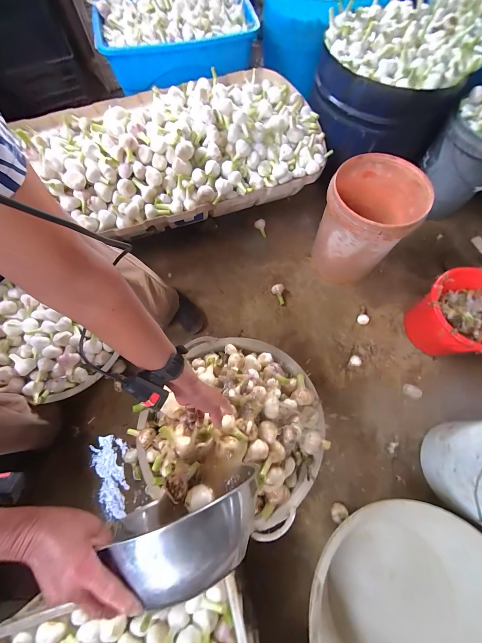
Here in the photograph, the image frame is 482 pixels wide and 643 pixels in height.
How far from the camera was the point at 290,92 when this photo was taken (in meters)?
1.04

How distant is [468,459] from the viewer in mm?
658

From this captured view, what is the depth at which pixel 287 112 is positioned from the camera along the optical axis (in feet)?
3.31

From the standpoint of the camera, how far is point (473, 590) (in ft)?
2.11

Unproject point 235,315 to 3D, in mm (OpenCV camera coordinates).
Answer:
(-24, -24, 1054)

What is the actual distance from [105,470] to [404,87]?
5.293 ft

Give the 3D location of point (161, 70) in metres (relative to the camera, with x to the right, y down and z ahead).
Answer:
(-0.352, -1.103, 1.111)

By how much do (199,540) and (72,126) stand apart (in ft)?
4.95

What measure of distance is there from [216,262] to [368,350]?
730mm

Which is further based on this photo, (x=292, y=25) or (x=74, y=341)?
(x=292, y=25)

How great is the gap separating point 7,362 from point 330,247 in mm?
1143

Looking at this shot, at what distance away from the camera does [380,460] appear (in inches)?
33.80

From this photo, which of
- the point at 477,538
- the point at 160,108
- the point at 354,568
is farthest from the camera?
the point at 160,108

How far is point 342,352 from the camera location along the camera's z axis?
0.97 metres

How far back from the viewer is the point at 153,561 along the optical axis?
0.994 ft

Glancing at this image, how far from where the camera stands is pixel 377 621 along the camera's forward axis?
2.216 ft

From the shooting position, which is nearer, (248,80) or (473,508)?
(473,508)

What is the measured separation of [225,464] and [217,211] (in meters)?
0.91

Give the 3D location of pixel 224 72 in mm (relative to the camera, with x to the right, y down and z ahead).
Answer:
(-72, -1082, 1098)

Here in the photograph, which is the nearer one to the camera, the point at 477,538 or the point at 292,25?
the point at 477,538

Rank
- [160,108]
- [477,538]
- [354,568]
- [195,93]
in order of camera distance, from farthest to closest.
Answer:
1. [160,108]
2. [195,93]
3. [354,568]
4. [477,538]

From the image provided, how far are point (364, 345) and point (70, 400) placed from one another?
112.6cm

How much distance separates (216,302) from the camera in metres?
1.06
